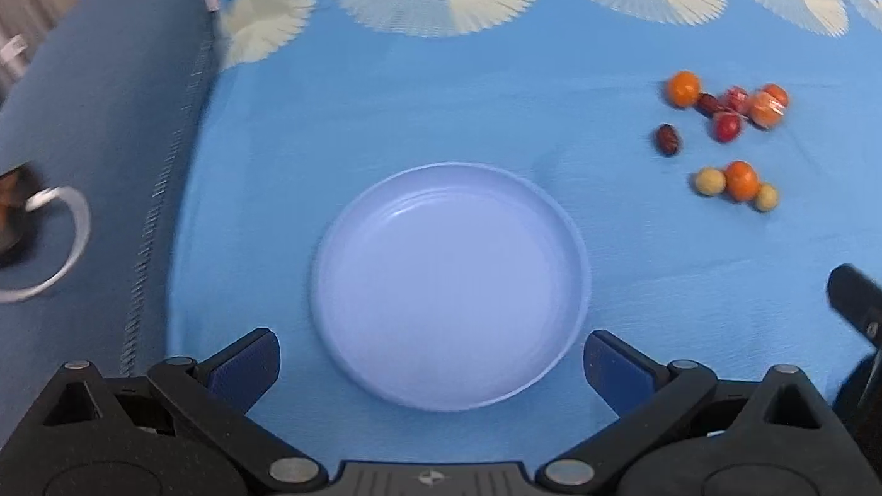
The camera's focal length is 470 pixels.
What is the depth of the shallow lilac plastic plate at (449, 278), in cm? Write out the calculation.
Physical span ≈ 20.5 cm
Opposite edges: (310, 287), (588, 287)
Apparent span = 588 − 310 = 278 px
Depth = focal length × physical span ÷ apparent span = 470 × 20.5 ÷ 278 = 34.7 cm
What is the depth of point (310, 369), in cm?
32.7
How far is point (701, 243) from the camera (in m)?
0.359
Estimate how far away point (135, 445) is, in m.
0.056
